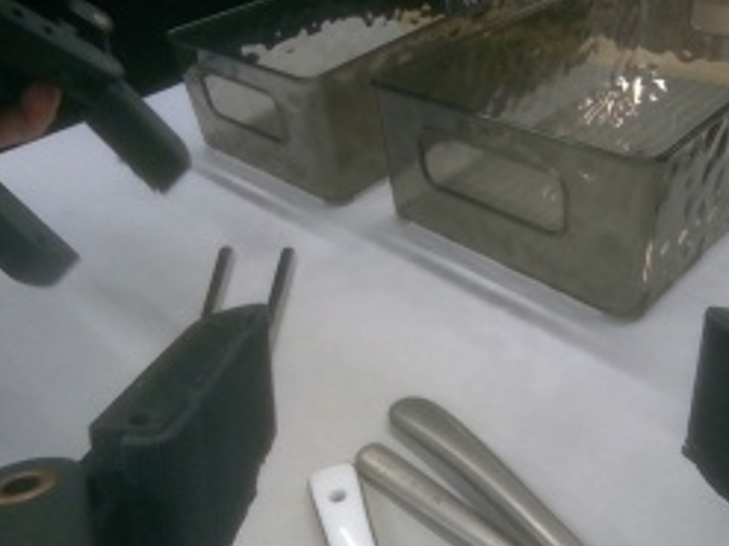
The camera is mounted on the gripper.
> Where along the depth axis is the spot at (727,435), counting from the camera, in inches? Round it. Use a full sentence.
Measured from the camera, the spot at (727,435) is 3 in away.
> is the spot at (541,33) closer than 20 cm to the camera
Nope.
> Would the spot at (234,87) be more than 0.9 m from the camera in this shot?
Nope.
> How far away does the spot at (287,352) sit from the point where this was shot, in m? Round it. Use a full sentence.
The spot at (287,352) is at a depth of 0.28 m.
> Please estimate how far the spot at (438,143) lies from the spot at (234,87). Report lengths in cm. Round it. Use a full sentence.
The distance separating the spot at (438,143) and the spot at (234,87) is roughly 15 cm.
